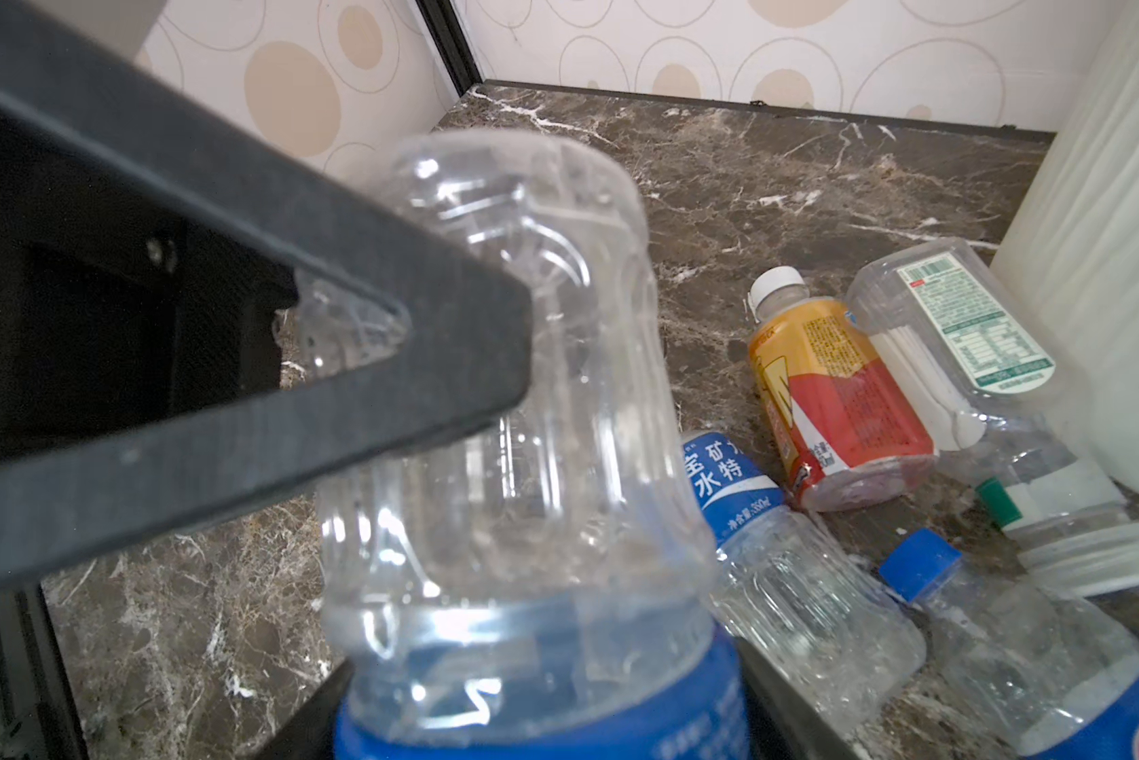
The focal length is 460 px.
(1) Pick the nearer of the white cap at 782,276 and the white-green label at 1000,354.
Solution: Between the white-green label at 1000,354 and the white cap at 782,276, the nearer to the camera turns out to be the white-green label.
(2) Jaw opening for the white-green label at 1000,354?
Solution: The physical width of the white-green label at 1000,354 comes out to 0.033 m.
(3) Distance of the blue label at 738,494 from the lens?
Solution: From the lens, the blue label at 738,494 is about 0.210 m away.
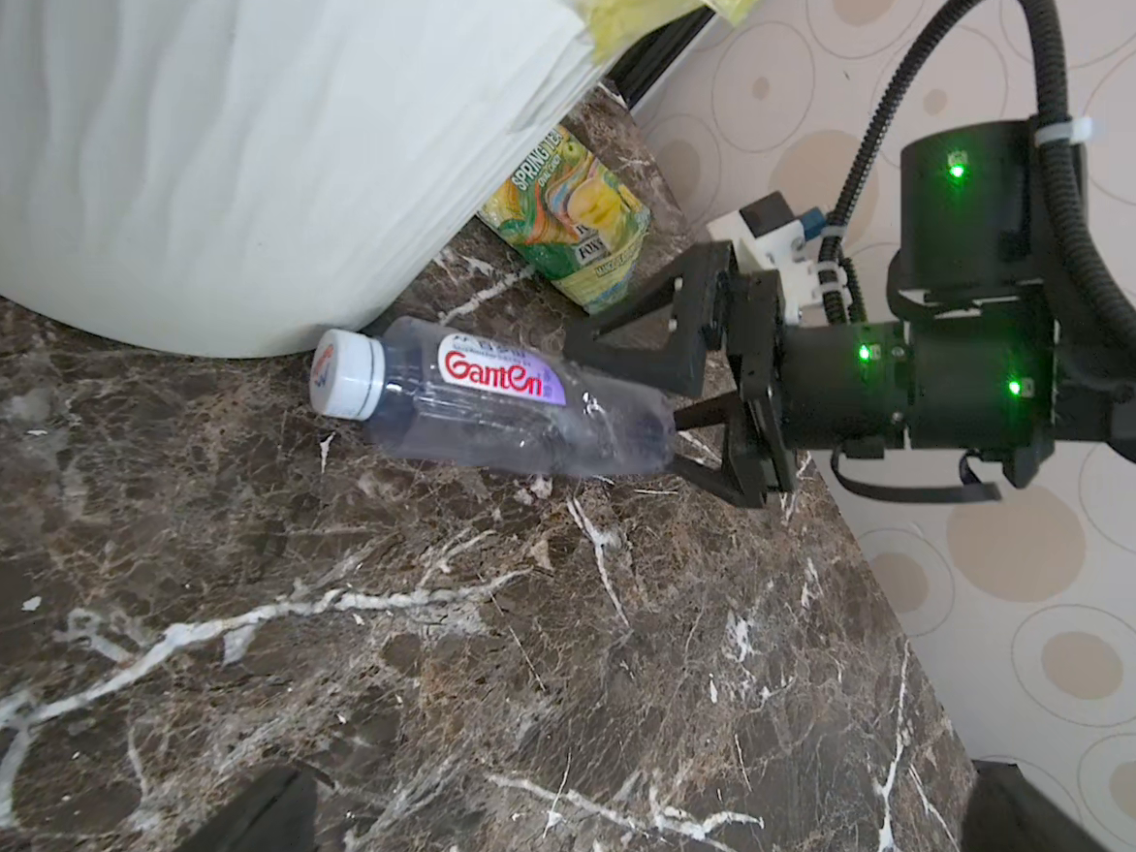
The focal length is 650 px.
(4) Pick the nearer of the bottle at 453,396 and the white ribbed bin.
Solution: Between the white ribbed bin and the bottle at 453,396, the nearer to the camera turns out to be the white ribbed bin.
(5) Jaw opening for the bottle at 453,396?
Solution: The physical width of the bottle at 453,396 comes out to 0.051 m.
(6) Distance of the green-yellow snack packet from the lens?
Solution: From the lens, the green-yellow snack packet is about 0.415 m away.
